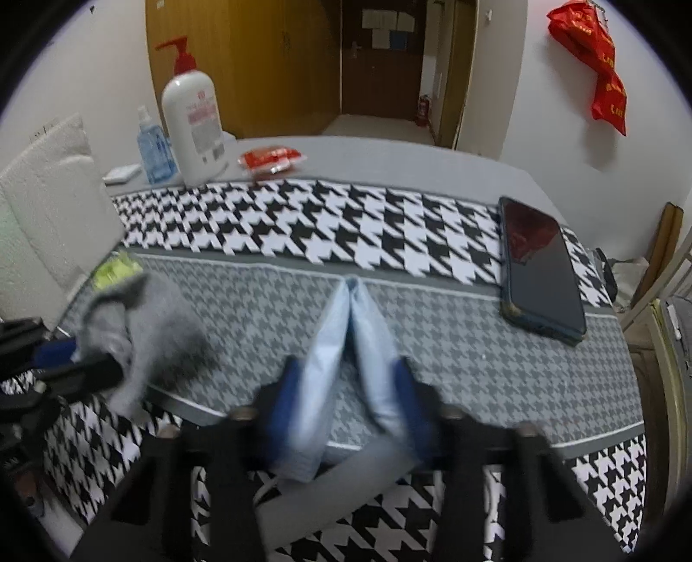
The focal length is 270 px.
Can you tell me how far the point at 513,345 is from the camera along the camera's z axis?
5.66 inches

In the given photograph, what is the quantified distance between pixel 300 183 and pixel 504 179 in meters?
0.27

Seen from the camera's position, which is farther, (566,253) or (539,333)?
(566,253)

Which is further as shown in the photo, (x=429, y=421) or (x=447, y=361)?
(x=447, y=361)

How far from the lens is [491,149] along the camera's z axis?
1018 millimetres

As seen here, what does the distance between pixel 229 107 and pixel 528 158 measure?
1.49 meters

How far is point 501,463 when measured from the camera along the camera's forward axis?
62mm

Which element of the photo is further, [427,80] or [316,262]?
[427,80]

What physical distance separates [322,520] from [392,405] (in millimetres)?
63

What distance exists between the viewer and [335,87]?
257.6cm

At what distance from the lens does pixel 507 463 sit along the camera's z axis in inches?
2.30

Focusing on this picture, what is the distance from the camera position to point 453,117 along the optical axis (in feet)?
6.38

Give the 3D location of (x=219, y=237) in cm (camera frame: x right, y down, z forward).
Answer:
(-10.9, -4.9, 20.7)

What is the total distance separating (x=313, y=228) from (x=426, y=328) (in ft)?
0.39

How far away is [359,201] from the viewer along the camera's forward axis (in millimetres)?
239

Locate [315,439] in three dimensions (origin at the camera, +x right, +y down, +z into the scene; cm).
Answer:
(-1.3, 6.1, 9.9)

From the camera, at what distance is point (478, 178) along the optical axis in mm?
287

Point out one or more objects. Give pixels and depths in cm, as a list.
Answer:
- folded light blue face mask [354,337]: 12.9 cm
- black phone [540,268]: 17.1 cm
